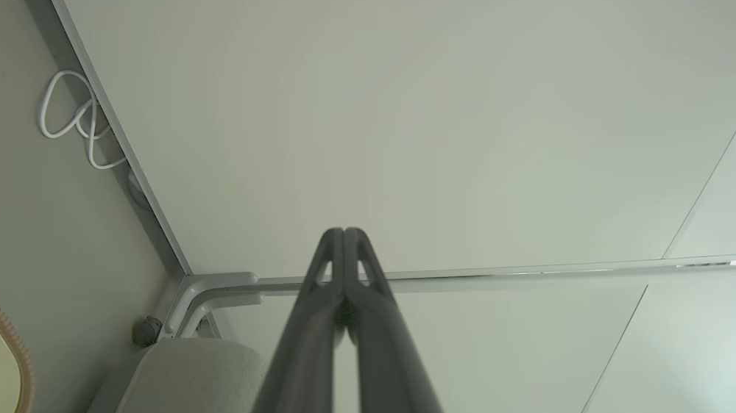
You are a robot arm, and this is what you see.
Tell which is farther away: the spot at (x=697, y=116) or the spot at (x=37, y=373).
the spot at (x=697, y=116)
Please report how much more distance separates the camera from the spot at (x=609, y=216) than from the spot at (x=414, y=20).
about 22.5 cm
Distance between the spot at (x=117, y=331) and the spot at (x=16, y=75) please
about 49.3 cm
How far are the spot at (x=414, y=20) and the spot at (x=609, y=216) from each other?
about 60.0 cm
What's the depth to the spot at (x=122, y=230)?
about 74.0 cm
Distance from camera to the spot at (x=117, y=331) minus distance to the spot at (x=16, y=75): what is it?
about 15.9 cm
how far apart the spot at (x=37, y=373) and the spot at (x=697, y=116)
about 121.4 cm
